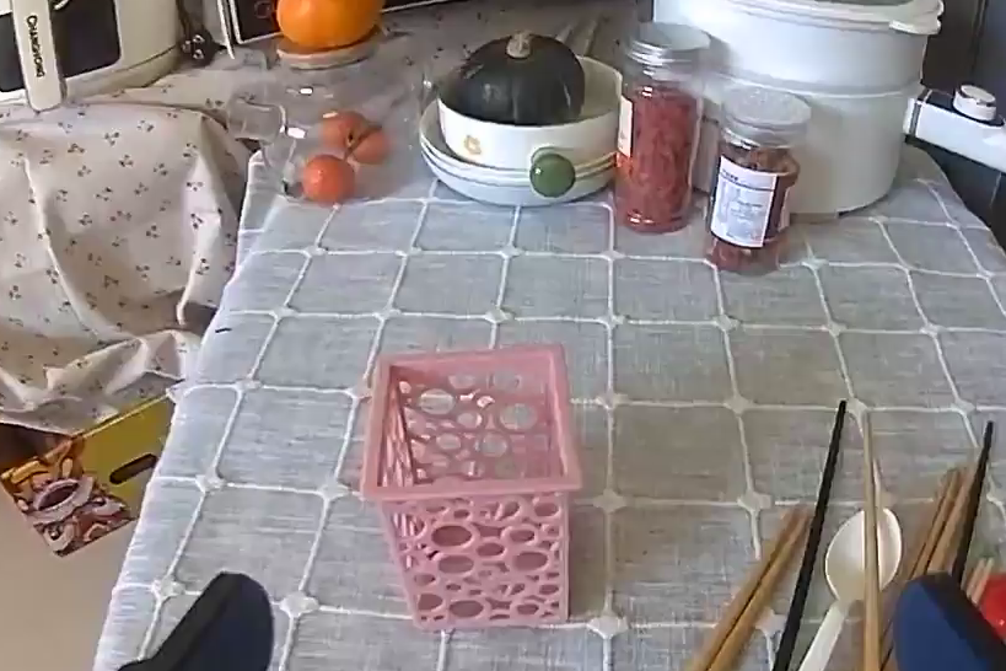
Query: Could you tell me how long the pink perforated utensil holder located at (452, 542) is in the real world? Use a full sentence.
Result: The longest visible dimension of the pink perforated utensil holder located at (452, 542) is 0.118 m.
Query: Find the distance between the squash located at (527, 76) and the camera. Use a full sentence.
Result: The squash located at (527, 76) is at a depth of 0.529 m.
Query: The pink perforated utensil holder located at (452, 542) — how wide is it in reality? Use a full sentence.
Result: Side to side, the width of the pink perforated utensil holder located at (452, 542) is about 0.075 m.
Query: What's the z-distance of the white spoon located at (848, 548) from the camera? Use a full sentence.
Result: Along the camera's viewing axis, the white spoon located at (848, 548) is 0.338 m out.
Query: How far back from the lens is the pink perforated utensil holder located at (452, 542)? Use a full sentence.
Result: Measured from the camera, the pink perforated utensil holder located at (452, 542) is 0.274 m away.
